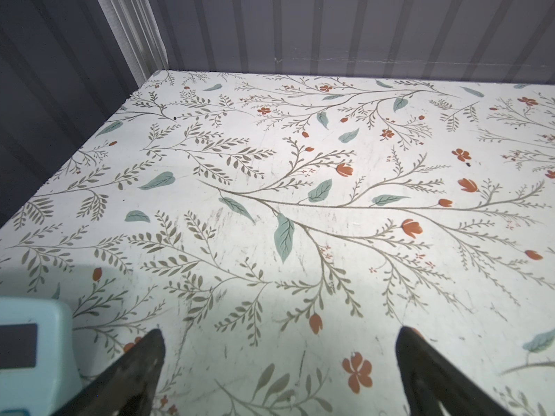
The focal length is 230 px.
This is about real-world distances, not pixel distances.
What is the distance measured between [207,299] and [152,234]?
7.2 centimetres

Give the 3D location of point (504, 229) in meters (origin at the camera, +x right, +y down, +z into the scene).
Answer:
(0.173, 0.015, 0.177)

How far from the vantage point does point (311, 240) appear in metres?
0.18

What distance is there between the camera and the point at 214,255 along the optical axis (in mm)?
173

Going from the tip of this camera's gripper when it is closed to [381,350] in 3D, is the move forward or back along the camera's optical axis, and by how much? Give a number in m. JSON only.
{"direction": "forward", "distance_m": 0.039}

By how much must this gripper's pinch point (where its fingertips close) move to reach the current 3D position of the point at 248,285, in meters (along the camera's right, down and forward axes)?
(-0.020, -0.002, 0.064)

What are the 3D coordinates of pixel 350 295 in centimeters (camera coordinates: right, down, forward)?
(4.8, 5.3, 15.2)

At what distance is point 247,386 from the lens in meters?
0.13

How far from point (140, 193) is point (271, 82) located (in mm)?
222

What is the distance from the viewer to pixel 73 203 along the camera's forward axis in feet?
0.68

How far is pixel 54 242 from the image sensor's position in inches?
7.28

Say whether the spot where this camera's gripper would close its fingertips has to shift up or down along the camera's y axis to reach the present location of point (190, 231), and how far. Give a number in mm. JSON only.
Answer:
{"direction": "up", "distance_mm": 33}

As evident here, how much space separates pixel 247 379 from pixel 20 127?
0.31m

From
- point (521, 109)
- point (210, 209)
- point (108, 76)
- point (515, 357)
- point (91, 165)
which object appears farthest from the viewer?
point (108, 76)

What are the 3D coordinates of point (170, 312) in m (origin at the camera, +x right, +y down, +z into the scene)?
(-0.069, 0.063, 0.150)

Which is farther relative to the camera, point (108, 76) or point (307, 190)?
point (108, 76)

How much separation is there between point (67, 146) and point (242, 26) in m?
0.28

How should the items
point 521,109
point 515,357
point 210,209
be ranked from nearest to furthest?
point 515,357, point 210,209, point 521,109

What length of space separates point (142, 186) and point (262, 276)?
142 millimetres

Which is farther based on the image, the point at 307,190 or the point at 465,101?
the point at 465,101

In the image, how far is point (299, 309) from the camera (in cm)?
14.9

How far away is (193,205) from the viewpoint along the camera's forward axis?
0.20m

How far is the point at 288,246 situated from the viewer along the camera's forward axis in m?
0.17

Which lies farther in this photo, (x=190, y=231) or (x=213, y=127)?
(x=213, y=127)

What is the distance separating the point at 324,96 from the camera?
300 millimetres

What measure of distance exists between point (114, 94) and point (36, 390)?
0.36 m

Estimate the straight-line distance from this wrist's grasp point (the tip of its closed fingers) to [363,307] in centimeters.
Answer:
7.7
